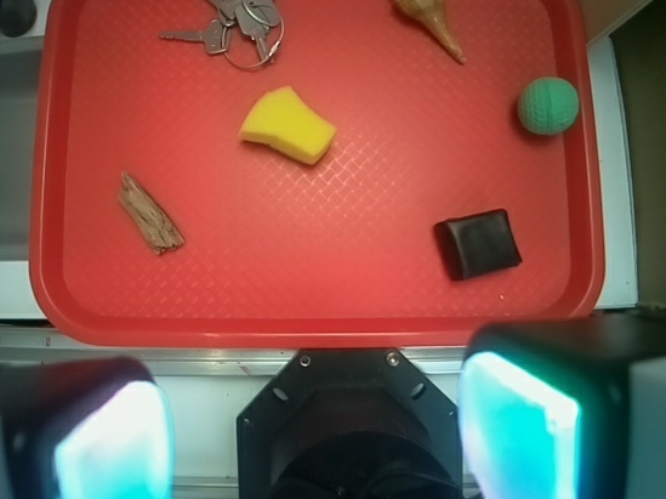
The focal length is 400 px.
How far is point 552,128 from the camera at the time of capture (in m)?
0.28

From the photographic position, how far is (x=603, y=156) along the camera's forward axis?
317 mm

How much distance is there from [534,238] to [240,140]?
232 mm

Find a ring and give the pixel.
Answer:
[233, 26]

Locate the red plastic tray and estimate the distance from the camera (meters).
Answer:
(74, 310), 0.275 meters

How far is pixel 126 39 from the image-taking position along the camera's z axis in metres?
0.29

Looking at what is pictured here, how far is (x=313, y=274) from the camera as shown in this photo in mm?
291

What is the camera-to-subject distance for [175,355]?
28.2cm

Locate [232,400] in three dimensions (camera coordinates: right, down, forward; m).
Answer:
(-0.073, 0.109, 0.287)

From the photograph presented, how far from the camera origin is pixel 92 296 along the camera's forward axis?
0.28 metres

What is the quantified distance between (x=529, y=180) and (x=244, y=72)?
0.23 meters

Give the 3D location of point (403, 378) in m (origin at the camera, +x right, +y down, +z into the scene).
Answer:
(0.049, 0.089, 0.279)

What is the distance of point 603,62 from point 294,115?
270mm

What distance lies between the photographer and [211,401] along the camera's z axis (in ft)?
0.94

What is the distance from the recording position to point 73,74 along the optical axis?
0.936ft

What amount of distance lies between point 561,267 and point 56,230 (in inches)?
14.85
